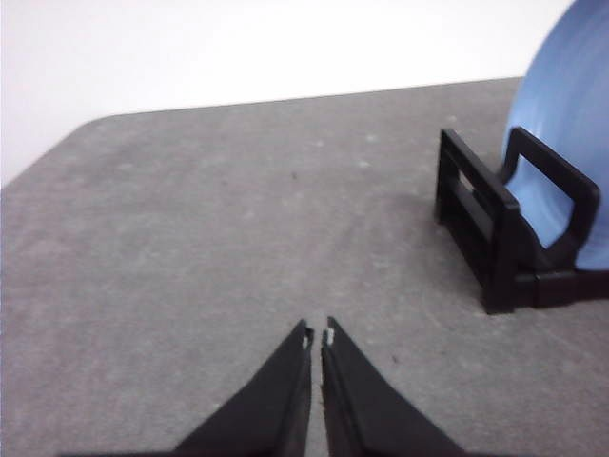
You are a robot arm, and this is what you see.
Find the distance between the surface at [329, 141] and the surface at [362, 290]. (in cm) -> Approximately 27.9 centimeters.
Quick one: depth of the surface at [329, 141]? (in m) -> Approximately 0.538 meters.
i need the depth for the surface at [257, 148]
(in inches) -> Approximately 21.3 inches.
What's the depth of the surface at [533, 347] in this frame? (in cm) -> Approximately 25.1 centimeters.
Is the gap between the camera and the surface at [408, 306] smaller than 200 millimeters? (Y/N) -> N.
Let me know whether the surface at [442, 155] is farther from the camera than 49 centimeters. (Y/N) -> N.
